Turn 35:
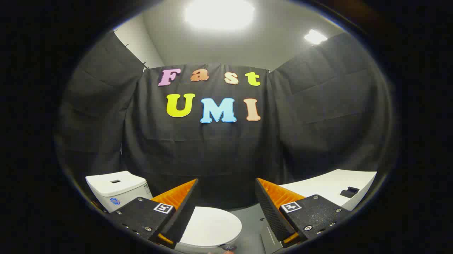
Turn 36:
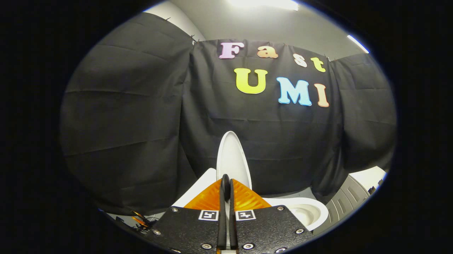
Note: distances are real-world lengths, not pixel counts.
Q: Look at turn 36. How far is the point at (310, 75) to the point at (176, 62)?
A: Approximately 57.4 inches.
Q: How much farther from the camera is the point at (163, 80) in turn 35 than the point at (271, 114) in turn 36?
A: 6.4 inches.
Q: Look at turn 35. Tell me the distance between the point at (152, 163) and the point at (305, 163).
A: Approximately 57.1 inches.
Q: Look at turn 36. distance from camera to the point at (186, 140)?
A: Approximately 41.4 inches.
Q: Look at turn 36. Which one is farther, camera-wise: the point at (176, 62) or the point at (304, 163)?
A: The point at (304, 163).
